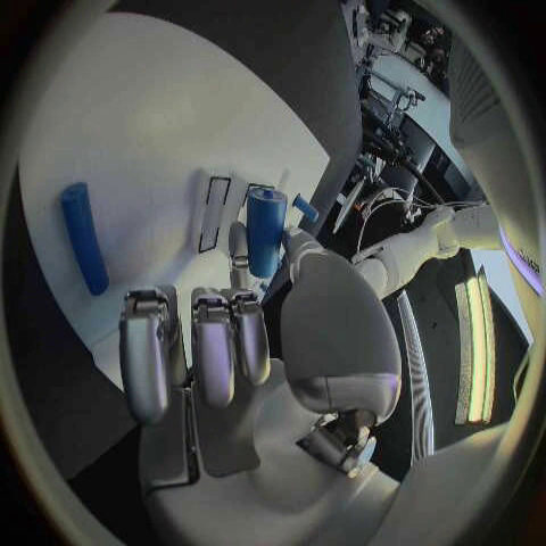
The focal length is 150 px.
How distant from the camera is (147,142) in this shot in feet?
0.181

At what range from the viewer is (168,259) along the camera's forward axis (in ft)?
0.365

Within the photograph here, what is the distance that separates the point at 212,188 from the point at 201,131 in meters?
0.032

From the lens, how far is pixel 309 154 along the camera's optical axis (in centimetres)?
19.5

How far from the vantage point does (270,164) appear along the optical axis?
0.477 feet

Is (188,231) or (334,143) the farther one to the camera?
(334,143)

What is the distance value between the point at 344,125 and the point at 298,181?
0.160 m

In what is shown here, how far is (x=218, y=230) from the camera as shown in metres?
0.125

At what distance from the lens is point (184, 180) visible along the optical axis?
8.8 cm

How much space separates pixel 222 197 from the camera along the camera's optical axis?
107mm

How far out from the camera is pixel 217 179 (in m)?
0.095

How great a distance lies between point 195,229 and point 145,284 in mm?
57

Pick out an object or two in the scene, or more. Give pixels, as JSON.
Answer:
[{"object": "upright blue peg", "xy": [264, 228]}]

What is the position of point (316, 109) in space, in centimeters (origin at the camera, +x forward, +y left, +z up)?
(14.4, -6.0, 16.2)

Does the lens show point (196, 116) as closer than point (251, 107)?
Yes

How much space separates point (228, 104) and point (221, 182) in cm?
4.5

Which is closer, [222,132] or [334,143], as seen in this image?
[222,132]

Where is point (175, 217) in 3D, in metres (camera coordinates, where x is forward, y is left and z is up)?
(0.098, 0.068, 0.032)
